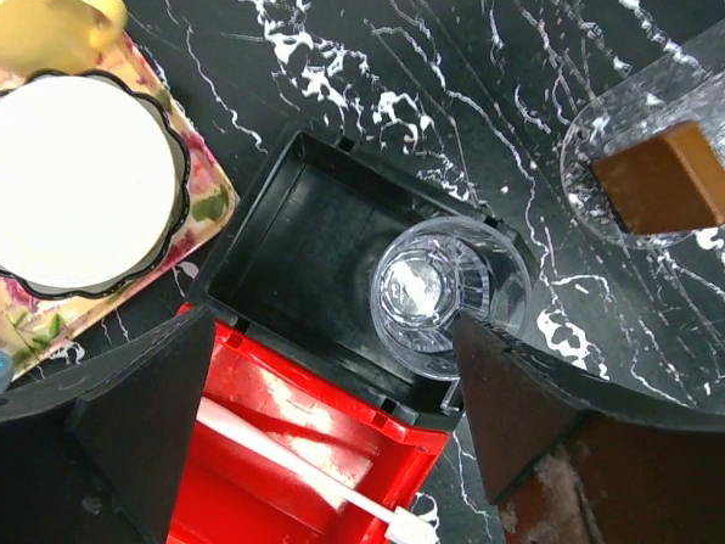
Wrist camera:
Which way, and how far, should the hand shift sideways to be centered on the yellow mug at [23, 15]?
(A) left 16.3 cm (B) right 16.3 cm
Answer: A
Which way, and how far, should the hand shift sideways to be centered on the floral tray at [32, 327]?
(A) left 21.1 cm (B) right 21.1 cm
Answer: A
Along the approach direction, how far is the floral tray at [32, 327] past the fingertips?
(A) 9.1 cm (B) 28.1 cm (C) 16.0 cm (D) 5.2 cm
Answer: A
